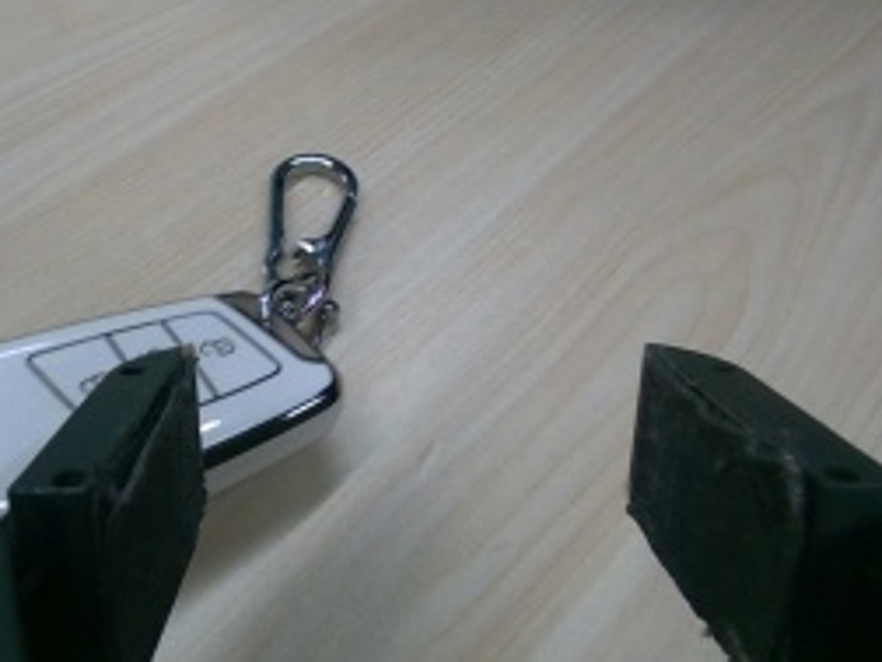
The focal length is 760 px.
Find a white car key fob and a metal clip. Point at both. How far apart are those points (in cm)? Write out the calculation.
White car key fob: pixel (1, 394), depth ≈ 12.3 cm
Metal clip: pixel (302, 271), depth ≈ 17.9 cm
Offset across the image ≈ 5.1 cm
Depth offset = 17.9 - 12.3 = 5.6 cm
Total distance = √(offset across the image² + depth offset²) = √(5.1² + 5.6²) = 7.6 cm
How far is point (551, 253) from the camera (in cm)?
19.2
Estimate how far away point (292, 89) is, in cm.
21.8
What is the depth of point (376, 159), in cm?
20.5
